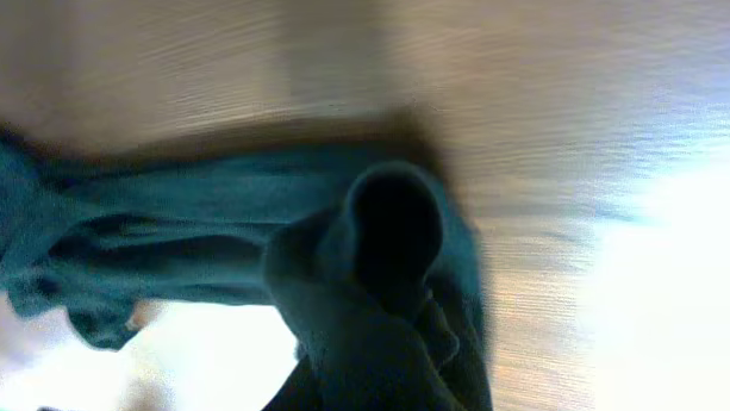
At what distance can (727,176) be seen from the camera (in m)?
0.123

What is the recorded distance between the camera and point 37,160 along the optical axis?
0.933 ft

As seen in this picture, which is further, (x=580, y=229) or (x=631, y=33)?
(x=580, y=229)

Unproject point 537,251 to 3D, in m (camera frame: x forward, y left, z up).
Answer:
(0.160, -0.071, -0.019)

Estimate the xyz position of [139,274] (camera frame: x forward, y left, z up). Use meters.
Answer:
(0.265, 0.155, -0.048)

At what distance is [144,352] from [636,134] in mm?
414

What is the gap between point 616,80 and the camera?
0.123 meters

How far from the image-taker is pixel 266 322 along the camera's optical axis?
0.848 feet

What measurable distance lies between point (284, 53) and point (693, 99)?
0.484 feet

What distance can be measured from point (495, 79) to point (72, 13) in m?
0.225

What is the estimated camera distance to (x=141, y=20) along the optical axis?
0.621 feet

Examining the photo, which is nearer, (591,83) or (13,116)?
(591,83)

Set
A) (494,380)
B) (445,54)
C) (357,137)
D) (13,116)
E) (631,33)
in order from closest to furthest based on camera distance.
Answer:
(631,33) < (445,54) < (357,137) < (494,380) < (13,116)

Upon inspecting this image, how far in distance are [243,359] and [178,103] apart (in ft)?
0.634

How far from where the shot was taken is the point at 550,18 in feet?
0.401

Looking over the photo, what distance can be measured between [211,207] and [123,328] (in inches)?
8.70

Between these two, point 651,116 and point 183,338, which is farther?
point 183,338

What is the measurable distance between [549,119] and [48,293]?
40.5 centimetres

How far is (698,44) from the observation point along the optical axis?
0.111 m

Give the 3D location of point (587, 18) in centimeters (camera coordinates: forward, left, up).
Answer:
(11.8, -6.9, 5.8)

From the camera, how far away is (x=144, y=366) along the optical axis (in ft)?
1.241

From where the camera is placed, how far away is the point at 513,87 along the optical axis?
13.6 centimetres

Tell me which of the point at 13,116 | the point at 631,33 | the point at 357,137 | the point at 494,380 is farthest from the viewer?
the point at 13,116
